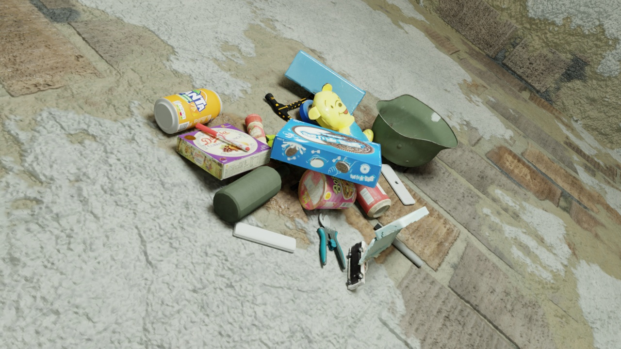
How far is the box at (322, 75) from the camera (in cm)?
133.3
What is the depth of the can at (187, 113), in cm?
99.8
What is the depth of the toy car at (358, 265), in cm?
93.5
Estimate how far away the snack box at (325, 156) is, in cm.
102.2
